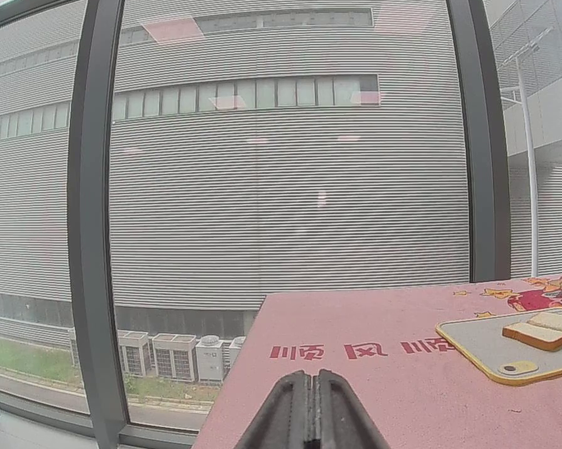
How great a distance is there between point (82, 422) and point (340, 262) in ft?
4.328

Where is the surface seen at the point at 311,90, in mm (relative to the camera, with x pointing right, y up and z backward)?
(110, 497, -1156)

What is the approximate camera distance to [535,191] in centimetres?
102.4

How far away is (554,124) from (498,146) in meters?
0.362

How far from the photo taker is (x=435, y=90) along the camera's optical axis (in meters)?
1.113

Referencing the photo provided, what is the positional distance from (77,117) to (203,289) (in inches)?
31.65

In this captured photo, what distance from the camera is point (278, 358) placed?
0.391 metres

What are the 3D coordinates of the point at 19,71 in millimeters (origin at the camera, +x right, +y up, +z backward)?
(-1258, 712, -1235)

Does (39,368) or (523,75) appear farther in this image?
(39,368)

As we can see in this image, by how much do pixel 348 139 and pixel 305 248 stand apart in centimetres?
42.8

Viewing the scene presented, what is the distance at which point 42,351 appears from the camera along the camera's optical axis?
4.140 ft

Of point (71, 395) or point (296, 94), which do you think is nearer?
point (296, 94)

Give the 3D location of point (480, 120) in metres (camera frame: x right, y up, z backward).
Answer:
(0.704, 0.368, -1.005)

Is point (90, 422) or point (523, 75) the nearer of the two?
point (523, 75)

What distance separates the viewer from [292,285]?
1.190 meters

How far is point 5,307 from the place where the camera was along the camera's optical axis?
4.186ft

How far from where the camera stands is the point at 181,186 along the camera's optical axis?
1.215 meters

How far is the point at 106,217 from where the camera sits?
1238mm

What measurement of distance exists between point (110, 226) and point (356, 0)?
4.404 ft

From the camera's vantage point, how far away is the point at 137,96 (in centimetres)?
122.0

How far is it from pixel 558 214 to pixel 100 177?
1.797 meters
